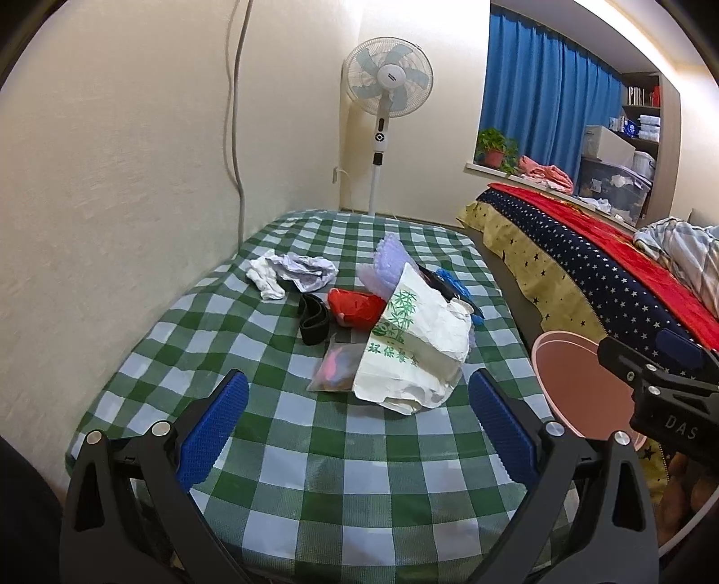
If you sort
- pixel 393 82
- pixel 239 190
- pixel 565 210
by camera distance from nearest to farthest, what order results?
pixel 239 190 → pixel 565 210 → pixel 393 82

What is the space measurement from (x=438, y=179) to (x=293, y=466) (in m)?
1.68

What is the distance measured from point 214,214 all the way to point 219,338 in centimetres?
22.2

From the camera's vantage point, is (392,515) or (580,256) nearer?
(392,515)

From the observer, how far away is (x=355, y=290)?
1.275ft

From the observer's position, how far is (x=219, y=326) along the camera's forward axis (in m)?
0.28

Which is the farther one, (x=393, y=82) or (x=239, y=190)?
(x=393, y=82)

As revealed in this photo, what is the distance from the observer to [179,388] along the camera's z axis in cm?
20.1

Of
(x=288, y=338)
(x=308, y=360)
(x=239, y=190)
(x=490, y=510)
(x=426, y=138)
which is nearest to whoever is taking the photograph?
(x=490, y=510)

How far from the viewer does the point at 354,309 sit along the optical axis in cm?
31.5

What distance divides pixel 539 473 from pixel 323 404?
0.663 feet

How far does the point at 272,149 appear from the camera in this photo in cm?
53.3

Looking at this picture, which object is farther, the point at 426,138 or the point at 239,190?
the point at 426,138

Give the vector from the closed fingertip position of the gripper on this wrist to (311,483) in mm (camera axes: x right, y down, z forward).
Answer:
(-34, 99, 30)

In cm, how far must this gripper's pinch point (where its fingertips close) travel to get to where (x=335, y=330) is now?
19.0

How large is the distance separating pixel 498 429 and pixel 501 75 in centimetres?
261.7

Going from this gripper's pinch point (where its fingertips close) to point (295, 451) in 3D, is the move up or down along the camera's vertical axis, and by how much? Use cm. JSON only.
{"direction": "down", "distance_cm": 8.4}

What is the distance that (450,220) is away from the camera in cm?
167.1

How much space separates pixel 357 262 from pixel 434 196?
1.33 metres

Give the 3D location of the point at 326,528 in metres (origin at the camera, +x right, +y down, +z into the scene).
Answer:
(-0.022, 0.152, 0.130)

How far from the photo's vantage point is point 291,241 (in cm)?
50.3

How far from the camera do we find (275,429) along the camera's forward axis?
19.3cm

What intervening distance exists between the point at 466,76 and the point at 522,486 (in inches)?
72.23

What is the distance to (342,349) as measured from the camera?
0.26 meters

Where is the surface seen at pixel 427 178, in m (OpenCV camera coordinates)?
(0.408, -0.696, 1.540)

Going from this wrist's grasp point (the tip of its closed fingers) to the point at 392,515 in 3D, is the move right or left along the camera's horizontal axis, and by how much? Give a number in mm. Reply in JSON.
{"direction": "right", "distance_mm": 22}

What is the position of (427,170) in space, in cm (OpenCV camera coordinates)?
(40.5, -74.0, 151.6)
